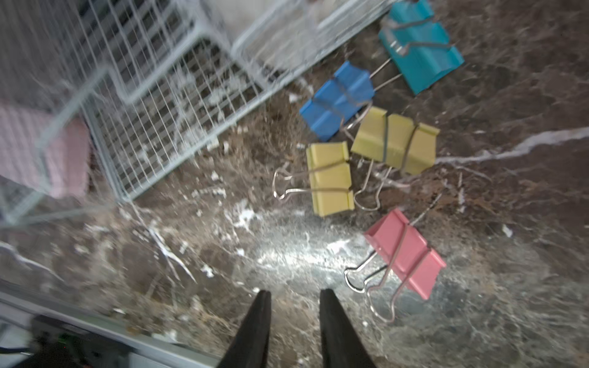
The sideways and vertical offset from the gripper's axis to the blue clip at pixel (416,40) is 7.8cm to the right and 10.6cm up.
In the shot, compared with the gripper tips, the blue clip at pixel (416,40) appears higher.
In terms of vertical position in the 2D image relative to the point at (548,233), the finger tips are further down.
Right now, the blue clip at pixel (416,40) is 16.2cm from the gripper tips.
